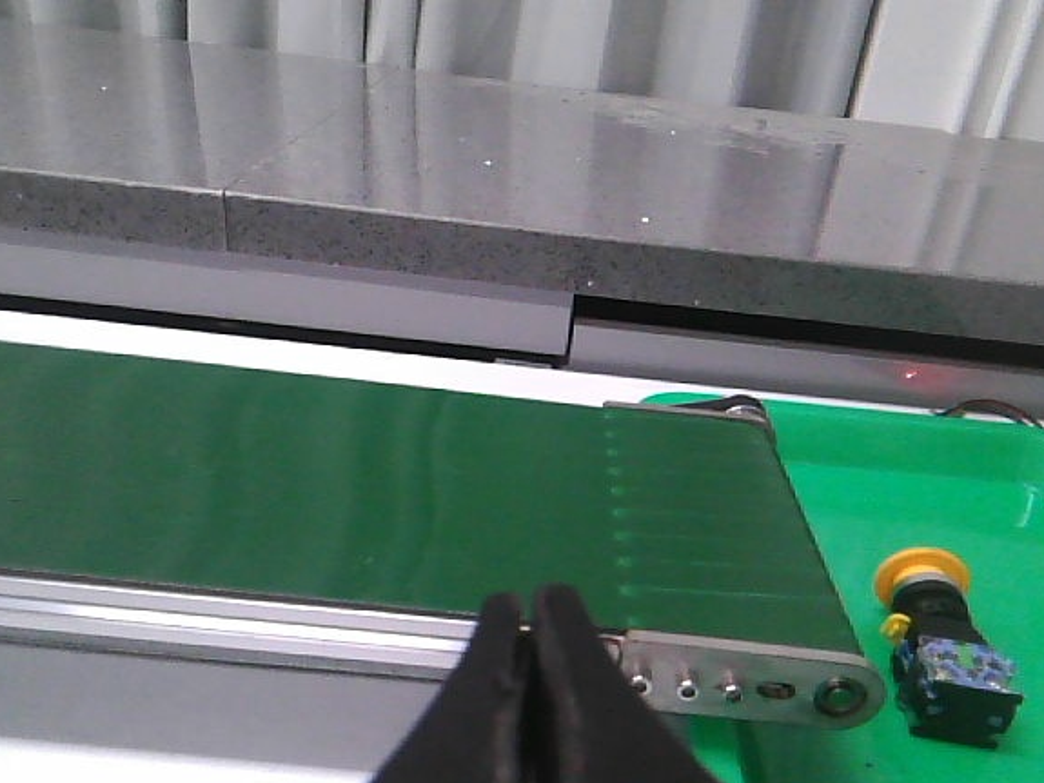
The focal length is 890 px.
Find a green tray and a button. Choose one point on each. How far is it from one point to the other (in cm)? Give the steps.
Green tray: at (1019, 545), depth ≈ 46.3 cm
Button: at (937, 627), depth ≈ 35.3 cm
Gap across the image ≈ 9.4 cm
Depth gap = 46.3 − 35.3 = 11.0 cm
Straight-line distance = √(gap across the image² + depth gap²) = √(9.4² + 11.0²) = 14.5 cm
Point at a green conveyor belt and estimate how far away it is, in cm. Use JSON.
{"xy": [367, 482], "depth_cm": 33.3}
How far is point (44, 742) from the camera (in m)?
0.297
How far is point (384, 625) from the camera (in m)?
0.274
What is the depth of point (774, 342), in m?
0.590
